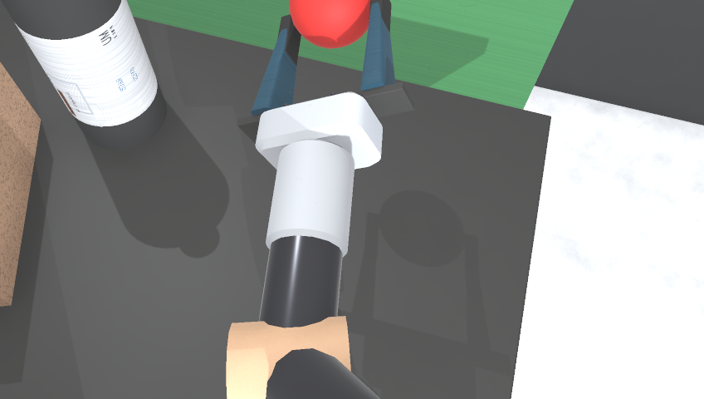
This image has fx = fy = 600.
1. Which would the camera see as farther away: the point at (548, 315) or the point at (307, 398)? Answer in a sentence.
The more distant is the point at (548, 315).
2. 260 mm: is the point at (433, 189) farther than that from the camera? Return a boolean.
True
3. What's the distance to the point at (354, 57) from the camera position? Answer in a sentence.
I'd estimate 948 mm.
